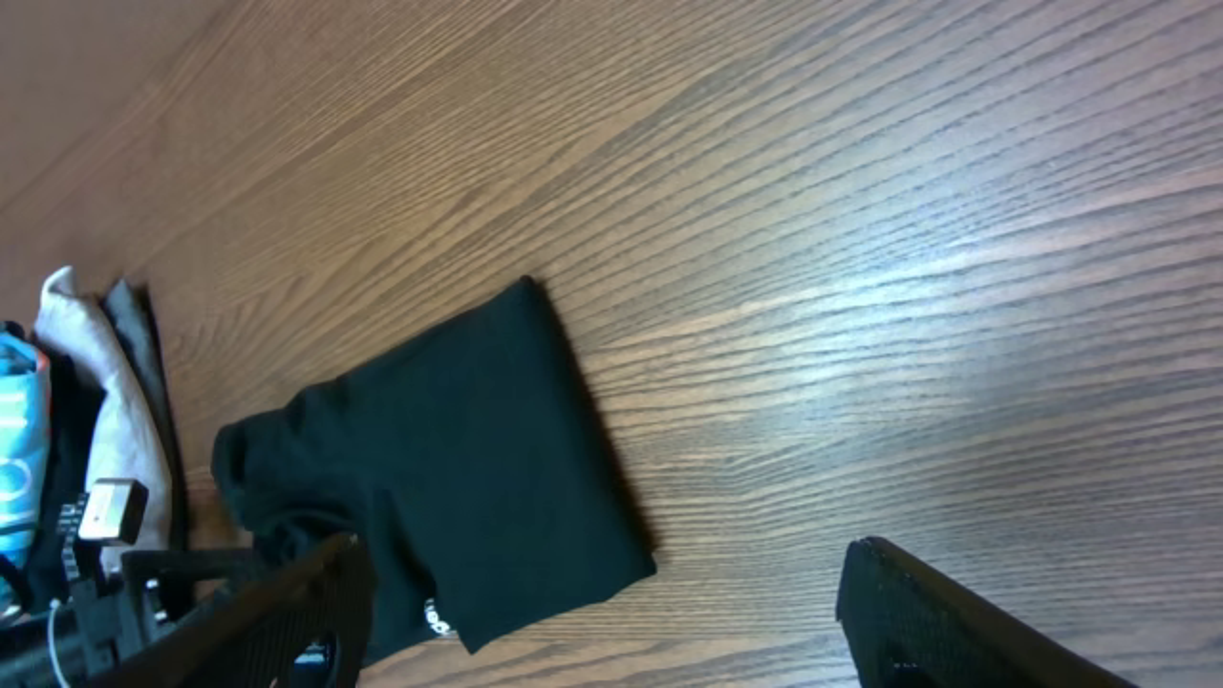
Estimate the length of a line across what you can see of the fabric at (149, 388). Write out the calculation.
True size ≈ 22.9 cm
Opposite edges: (118, 282), (187, 517)
Size in the image = √((187 - 118)² + (517 - 282)²) = 245 px
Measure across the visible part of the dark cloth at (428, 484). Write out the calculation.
True size ≈ 19.5 cm
Opposite edges: (368, 363), (502, 633)
Size in the image = √((502 - 368)² + (633 - 363)²) = 301 px
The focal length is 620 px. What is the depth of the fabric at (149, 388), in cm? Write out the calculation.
Distance from the camera = focal length · true size / size in the image = 620 · 22.9 / 245 = 58.0 cm
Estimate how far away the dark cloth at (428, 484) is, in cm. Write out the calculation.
Distance from the camera = focal length · true size / size in the image = 620 · 19.5 / 301 = 40.2 cm
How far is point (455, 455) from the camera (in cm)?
37.9
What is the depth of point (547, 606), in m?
0.355
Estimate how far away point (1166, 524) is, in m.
0.232
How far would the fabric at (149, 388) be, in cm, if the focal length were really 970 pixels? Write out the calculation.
Distance from the camera = focal length · true size / size in the image = 970 · 22.9 / 245 = 90.7 cm
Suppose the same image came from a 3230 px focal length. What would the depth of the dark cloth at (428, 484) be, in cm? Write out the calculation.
Distance from the camera = focal length · true size / size in the image = 3230 · 19.5 / 301 = 209.3 cm
